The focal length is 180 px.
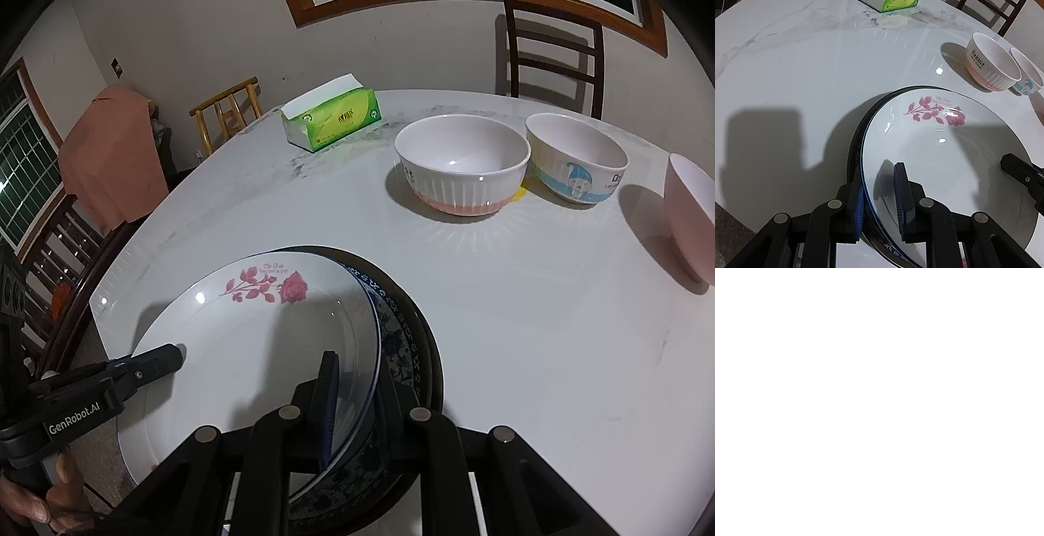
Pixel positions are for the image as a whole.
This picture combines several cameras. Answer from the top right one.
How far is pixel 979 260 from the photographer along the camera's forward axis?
0.05 metres

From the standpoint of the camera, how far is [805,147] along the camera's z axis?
164 mm

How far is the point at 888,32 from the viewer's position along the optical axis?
0.28 meters

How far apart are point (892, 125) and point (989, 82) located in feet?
0.67

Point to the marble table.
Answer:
[781,70]

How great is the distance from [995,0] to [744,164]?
1346mm

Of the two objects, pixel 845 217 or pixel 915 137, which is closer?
pixel 845 217

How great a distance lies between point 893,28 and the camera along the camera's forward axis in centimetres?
29.1

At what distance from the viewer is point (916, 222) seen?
0.231 feet

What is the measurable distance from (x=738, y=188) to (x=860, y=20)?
315 millimetres

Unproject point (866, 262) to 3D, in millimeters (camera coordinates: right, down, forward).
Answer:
(-12, 115, 131)

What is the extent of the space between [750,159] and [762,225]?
0.211 feet

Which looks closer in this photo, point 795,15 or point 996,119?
point 996,119

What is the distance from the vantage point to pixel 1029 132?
0.27 meters

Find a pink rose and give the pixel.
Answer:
(956,117)

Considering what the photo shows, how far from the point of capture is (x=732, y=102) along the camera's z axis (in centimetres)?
16.1

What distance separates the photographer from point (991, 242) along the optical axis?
2.07 inches

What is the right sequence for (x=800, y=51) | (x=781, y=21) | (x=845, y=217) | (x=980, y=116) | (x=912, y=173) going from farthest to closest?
(x=781, y=21)
(x=800, y=51)
(x=980, y=116)
(x=912, y=173)
(x=845, y=217)

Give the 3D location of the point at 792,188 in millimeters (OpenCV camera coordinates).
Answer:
(-79, 50, 145)
